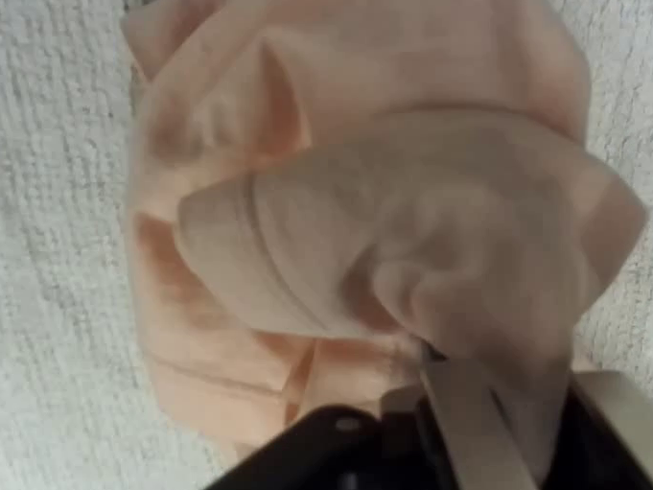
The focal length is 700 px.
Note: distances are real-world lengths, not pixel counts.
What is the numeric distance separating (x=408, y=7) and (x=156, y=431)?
0.683ft

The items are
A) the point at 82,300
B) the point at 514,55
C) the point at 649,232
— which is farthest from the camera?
the point at 82,300

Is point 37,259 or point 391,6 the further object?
point 37,259

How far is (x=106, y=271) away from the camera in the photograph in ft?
0.855

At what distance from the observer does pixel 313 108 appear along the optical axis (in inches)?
6.54

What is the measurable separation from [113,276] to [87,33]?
0.282ft

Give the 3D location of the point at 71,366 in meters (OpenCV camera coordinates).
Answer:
(-0.101, 0.049, 0.283)

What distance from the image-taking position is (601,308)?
253 mm

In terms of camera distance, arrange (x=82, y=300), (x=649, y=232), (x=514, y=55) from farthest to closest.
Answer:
(x=82, y=300) > (x=649, y=232) > (x=514, y=55)

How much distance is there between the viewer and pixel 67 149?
0.240 metres

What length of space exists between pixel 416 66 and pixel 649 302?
0.145 meters

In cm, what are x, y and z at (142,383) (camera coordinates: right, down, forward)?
(-7.4, 5.6, 28.4)

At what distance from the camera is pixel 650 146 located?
8.80 inches

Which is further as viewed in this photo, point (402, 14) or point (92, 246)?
point (92, 246)

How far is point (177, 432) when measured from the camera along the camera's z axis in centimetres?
29.5

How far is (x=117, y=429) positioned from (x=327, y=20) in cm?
20.3

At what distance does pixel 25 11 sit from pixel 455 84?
0.138m

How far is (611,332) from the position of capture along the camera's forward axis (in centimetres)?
25.8

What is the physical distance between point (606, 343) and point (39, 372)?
0.222 metres

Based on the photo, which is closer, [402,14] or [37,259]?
[402,14]

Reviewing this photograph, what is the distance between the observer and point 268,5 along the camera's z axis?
17.2 cm

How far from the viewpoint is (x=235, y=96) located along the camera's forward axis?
0.559ft

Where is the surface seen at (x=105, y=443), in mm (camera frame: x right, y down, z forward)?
(-93, 85, 300)
